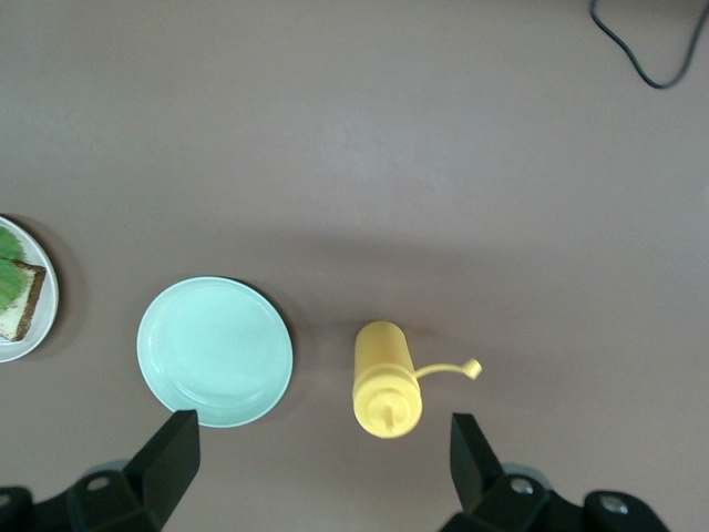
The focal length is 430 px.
lateral correction for the mint green plate located at 215,349 ... left
forward gap from fingertips along the gripper's pointing direction to the mint green plate located at 215,349 (centimetres) ... 38.2
